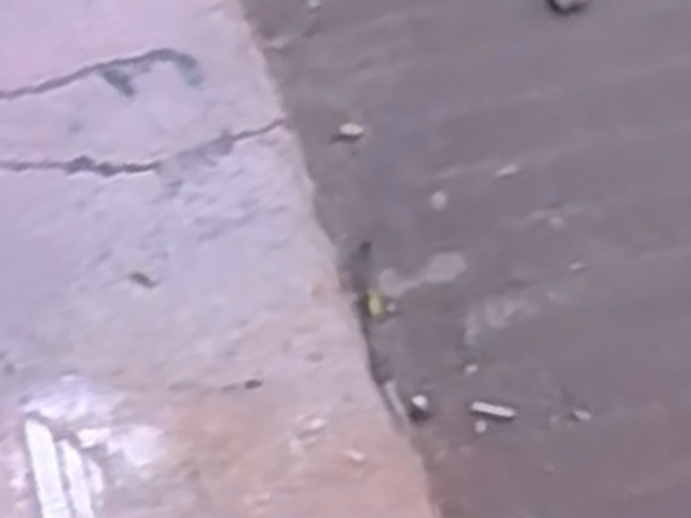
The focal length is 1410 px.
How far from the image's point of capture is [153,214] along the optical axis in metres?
1.87

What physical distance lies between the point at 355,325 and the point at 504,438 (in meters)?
0.23

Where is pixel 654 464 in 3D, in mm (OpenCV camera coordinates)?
(364, 245, 1773)

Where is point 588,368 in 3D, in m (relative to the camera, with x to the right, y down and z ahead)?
(0.297, 0.135, 1.826)

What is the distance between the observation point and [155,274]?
1829 millimetres

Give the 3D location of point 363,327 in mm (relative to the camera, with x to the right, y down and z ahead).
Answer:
(20, 88, 1848)

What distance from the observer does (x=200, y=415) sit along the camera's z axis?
1.73 metres

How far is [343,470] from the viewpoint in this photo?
5.711 feet

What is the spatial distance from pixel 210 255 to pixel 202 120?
0.22m

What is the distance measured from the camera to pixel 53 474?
5.377 feet

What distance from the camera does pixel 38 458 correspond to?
5.386 feet

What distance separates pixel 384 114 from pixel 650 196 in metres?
0.37

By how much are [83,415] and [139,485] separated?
111 mm

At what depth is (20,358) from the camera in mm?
1707

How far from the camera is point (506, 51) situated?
2051mm

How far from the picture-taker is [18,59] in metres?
1.98

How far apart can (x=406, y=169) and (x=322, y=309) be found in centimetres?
24.7

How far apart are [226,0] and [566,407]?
803 millimetres
